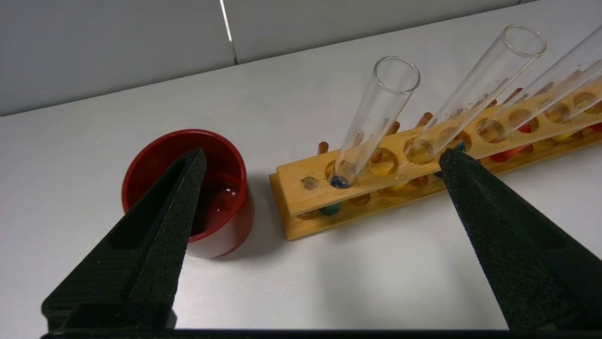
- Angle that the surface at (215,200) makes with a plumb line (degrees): 81
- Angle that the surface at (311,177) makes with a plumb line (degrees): 87
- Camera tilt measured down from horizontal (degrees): 65
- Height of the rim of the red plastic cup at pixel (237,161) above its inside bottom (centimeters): 8.6
